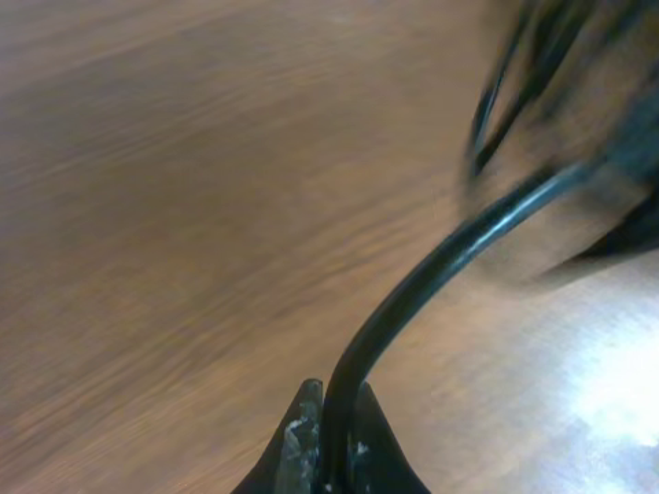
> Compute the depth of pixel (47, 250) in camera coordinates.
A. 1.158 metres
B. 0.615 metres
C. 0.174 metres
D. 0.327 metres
D
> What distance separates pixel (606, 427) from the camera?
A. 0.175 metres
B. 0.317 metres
B
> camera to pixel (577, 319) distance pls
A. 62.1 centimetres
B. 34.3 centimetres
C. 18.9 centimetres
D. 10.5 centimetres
B
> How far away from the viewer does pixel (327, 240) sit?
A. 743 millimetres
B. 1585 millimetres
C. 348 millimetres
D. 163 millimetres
C
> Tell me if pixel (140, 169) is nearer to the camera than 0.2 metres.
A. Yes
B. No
B
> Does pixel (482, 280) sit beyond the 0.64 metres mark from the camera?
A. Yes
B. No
B
